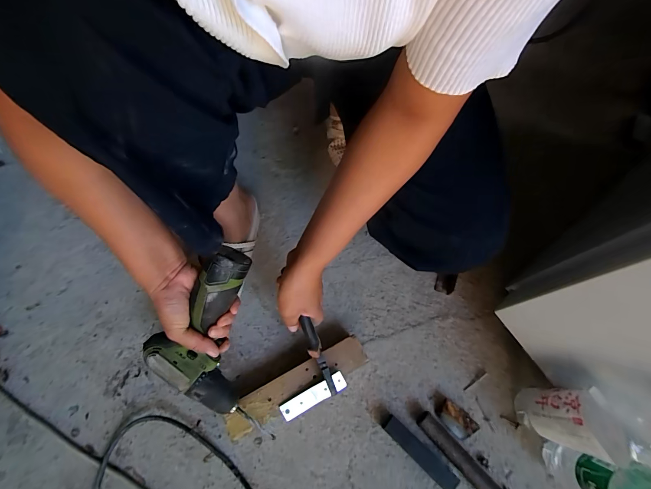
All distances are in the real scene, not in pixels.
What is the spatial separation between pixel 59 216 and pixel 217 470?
1.730 feet

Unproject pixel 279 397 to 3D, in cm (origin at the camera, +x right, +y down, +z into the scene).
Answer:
(-6.6, 22.3, 46.0)

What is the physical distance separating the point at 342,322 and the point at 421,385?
161mm

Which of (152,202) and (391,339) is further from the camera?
(391,339)

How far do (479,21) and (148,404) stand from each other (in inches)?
23.53

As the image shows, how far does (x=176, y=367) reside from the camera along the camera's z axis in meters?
0.40

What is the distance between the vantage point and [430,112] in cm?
28.9

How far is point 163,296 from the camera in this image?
380 millimetres

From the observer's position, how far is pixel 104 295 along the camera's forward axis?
0.54 metres

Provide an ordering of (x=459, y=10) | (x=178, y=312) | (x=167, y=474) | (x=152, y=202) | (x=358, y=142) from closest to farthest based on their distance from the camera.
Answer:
(x=459, y=10), (x=152, y=202), (x=358, y=142), (x=178, y=312), (x=167, y=474)

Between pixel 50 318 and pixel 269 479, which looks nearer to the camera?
pixel 269 479

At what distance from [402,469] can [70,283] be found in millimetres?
617

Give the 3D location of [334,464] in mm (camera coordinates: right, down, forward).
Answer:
(14, 325, 465)

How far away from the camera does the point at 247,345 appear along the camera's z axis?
521mm

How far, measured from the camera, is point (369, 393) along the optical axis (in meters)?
0.50

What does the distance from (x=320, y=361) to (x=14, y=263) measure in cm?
56.6

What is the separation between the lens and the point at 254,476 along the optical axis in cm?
45.7

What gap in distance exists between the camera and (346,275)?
0.58 metres

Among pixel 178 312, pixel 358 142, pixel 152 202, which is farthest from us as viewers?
pixel 178 312

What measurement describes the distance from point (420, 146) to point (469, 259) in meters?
0.15

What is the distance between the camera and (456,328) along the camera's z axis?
547 millimetres

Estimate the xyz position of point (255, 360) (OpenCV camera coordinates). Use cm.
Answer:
(-11.3, 18.9, 51.4)
